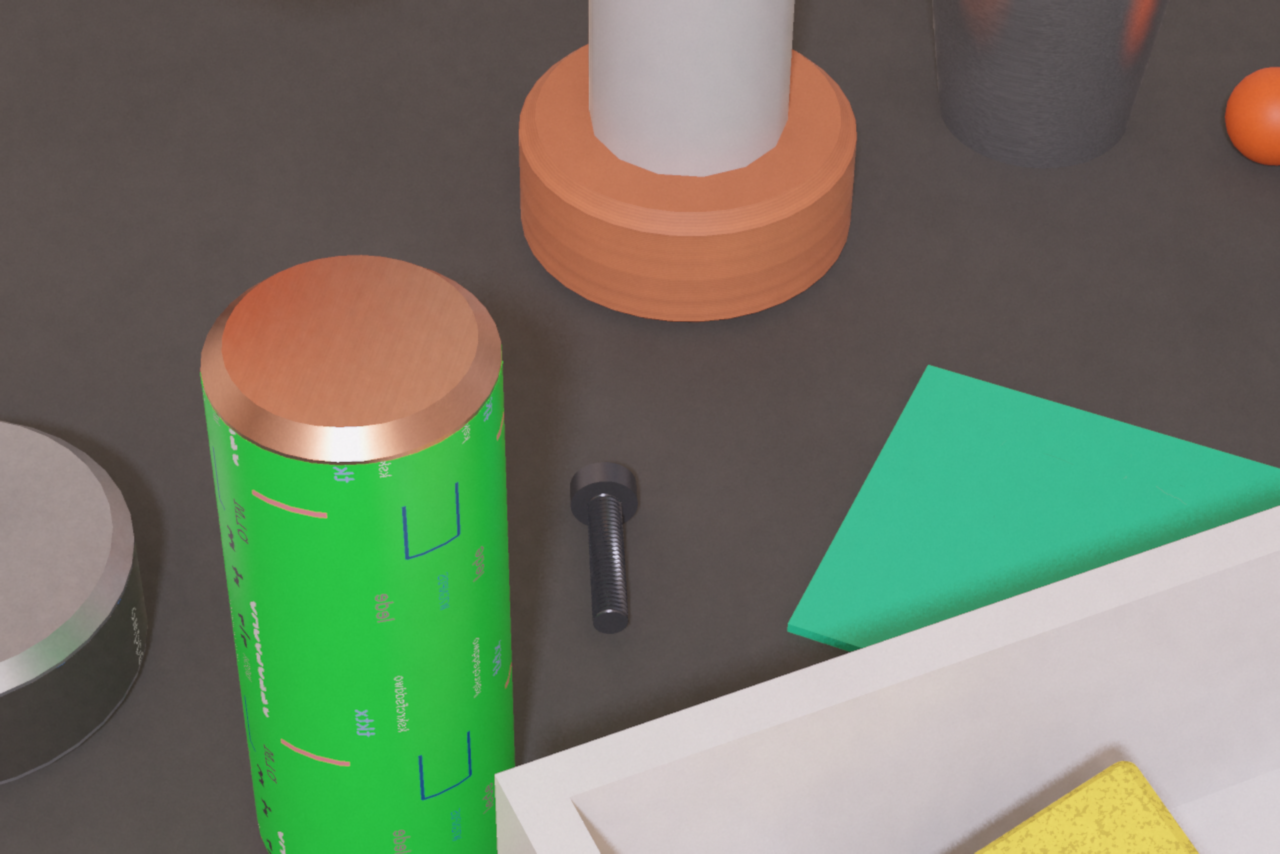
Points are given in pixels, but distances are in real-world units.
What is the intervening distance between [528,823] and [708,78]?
0.23 m

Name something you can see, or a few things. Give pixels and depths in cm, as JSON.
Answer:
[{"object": "bolt", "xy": [605, 518], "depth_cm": 66.1}]

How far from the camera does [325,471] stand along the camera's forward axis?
506mm

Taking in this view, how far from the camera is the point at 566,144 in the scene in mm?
718

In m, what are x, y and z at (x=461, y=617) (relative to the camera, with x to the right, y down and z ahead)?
(-0.033, 0.035, 0.543)

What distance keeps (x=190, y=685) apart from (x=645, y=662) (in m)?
0.10

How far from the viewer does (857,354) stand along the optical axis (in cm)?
71.7

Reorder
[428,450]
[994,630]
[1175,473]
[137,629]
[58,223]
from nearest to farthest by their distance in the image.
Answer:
[428,450] < [994,630] < [137,629] < [1175,473] < [58,223]

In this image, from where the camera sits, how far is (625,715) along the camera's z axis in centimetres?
63.4

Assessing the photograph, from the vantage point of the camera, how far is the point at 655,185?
2.320 feet

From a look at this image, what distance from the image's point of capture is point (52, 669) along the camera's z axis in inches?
23.70

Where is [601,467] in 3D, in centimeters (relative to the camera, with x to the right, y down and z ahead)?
(-0.9, 0.9, 66.7)

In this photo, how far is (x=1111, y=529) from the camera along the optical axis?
0.67m

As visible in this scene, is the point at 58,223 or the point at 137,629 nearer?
the point at 137,629

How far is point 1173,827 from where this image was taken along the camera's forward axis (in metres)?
0.53

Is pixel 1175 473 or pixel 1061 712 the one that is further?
pixel 1175 473

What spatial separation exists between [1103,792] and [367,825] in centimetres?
14.2

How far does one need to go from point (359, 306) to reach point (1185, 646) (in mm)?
175
